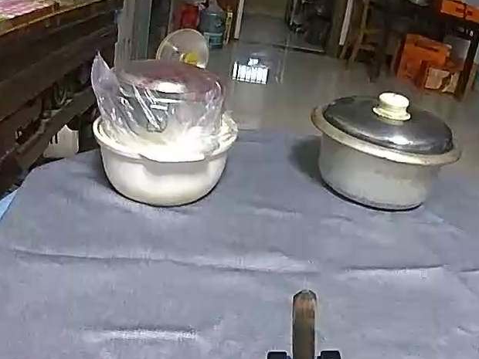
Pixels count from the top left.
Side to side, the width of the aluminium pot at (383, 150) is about 20 cm.
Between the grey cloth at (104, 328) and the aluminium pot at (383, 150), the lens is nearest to the grey cloth.
